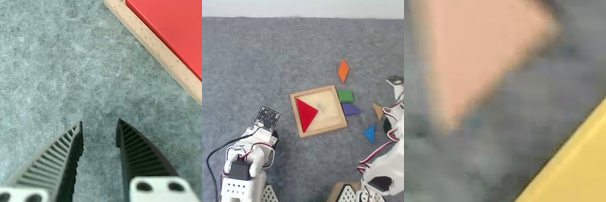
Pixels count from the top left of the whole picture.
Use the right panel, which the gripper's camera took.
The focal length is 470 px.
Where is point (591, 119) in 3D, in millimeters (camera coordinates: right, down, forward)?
(19, 4, 103)

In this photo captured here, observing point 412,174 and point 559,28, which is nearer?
point 559,28

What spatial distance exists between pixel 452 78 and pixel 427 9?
1.5cm

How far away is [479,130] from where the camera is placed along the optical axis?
0.110m

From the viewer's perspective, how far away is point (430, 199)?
12.1cm

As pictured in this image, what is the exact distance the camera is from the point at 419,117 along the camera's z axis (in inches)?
4.39

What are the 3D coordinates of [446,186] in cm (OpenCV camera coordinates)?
(-1.5, 2.1, 11.8)

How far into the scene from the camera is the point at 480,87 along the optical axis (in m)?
0.105

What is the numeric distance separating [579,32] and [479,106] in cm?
2.9

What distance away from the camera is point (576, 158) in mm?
104

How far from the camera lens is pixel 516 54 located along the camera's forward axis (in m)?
0.099

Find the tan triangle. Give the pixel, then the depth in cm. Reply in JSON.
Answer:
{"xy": [465, 40], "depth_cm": 10.0}

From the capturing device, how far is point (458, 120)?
11.1 centimetres

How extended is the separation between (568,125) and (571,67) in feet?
0.045

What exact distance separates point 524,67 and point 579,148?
22mm

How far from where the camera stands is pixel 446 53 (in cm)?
10.3
